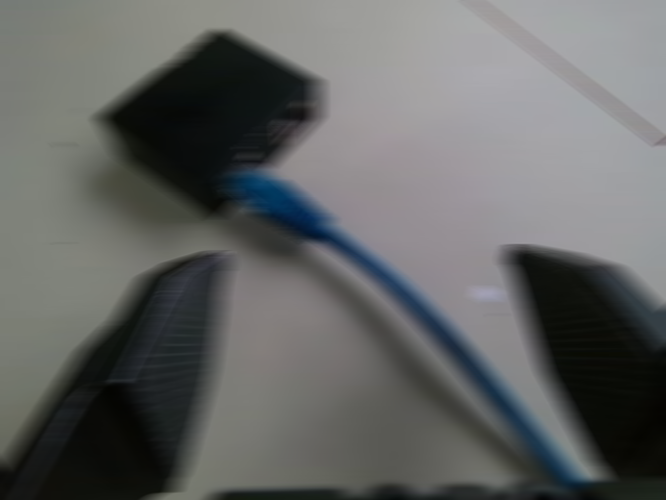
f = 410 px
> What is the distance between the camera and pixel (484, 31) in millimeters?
214 millimetres
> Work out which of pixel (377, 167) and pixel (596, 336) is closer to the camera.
pixel (596, 336)
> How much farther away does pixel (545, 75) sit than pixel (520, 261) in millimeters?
103 millimetres
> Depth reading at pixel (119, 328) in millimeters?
65 millimetres
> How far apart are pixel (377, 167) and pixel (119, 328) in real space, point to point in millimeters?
126 millimetres
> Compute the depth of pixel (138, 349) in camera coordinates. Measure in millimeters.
61 millimetres
